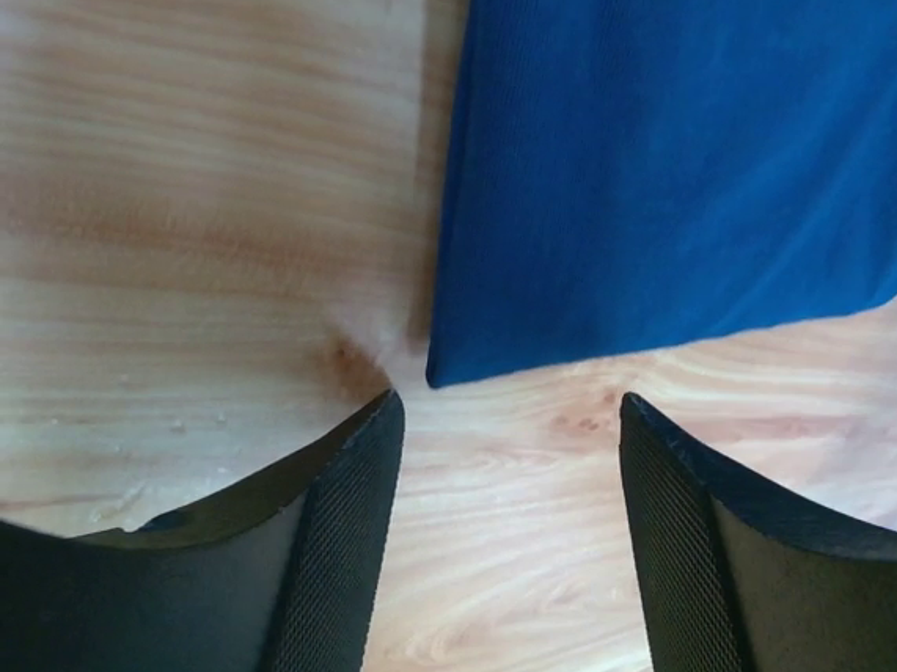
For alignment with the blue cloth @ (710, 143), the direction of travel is right.
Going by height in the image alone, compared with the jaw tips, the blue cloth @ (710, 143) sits higher.
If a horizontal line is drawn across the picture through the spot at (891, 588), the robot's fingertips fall above it.
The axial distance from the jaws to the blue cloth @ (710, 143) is 48 mm.
